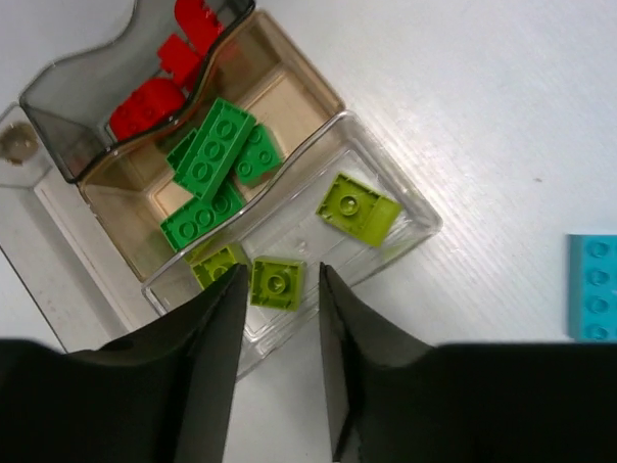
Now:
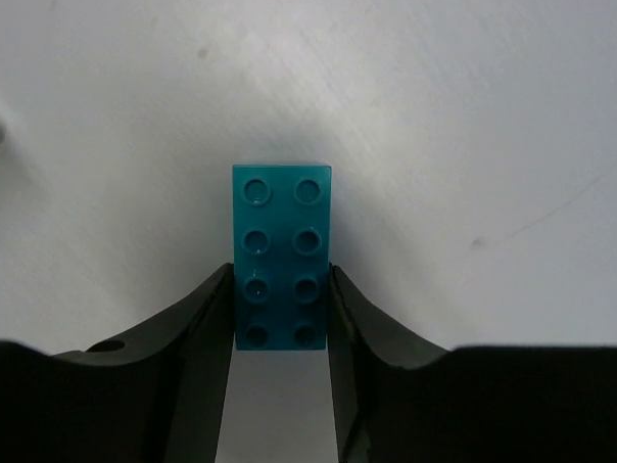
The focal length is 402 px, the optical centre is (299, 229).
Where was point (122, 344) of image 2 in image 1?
on the gripper
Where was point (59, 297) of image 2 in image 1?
[434, 309]
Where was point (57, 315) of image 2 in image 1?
[431, 320]
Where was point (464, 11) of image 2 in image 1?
out of view
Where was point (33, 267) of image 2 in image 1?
[421, 290]
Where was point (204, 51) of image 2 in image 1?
[539, 177]
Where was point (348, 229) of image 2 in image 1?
out of view
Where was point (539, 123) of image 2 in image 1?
out of view
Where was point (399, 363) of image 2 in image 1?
on the gripper
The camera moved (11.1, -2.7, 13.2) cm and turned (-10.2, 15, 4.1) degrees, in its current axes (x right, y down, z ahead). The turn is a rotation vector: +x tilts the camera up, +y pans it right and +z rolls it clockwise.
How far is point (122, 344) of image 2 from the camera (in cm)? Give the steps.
Same point in image 1: it moves with the camera, so can't triangulate
Estimated depth ~ 7.6 cm
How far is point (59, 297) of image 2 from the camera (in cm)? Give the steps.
Same point in image 1: (434, 309)
Lens distortion: small
Corrected for the turn = (434, 309) rotated by (10.2, -15, -4.1) degrees = (325, 228)
Disparity in x = 325 - 59 = 266 px
Pixels from centre = 325 - 299 = 26 px
Depth = (focal length * move right - pixels from centre * move ahead) / disparity = (402 * 11.1 - 26 * 13.2) / 266 = (4462.2 - 343.2) / 266 = 4119 / 266 = 15.5 cm
